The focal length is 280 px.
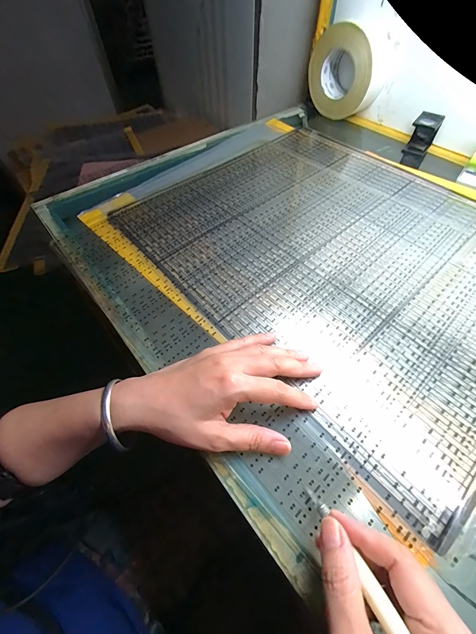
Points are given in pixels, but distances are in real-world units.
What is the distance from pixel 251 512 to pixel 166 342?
16.7 cm

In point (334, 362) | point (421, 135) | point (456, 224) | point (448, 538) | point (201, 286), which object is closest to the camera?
point (448, 538)

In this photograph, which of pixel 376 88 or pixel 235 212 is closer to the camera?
pixel 235 212

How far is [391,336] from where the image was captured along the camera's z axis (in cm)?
28.4

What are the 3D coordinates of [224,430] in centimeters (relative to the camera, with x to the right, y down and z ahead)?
(-1.0, 8.8, 21.5)

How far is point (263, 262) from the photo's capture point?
1.137 ft

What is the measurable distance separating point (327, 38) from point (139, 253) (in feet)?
1.858

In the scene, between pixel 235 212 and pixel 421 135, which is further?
pixel 421 135

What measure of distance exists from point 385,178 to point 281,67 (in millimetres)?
551

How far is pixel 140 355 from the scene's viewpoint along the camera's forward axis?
28.5 cm

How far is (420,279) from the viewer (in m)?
0.331

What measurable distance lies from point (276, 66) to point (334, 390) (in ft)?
2.974

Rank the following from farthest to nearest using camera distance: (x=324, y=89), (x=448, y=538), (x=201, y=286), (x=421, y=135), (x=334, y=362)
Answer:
1. (x=324, y=89)
2. (x=421, y=135)
3. (x=201, y=286)
4. (x=334, y=362)
5. (x=448, y=538)

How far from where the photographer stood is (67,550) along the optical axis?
34.1cm

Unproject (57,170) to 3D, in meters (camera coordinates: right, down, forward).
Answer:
(-0.571, -0.464, 0.881)

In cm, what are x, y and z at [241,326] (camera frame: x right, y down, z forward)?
(0.4, 1.0, 29.7)

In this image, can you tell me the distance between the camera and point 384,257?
13.82 inches

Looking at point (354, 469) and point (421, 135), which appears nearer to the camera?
point (354, 469)

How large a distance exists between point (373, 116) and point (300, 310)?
1.797ft

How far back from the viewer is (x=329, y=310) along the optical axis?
0.996 feet

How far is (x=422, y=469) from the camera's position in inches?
8.47

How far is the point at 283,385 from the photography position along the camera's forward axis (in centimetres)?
22.8

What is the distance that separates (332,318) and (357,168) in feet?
1.081
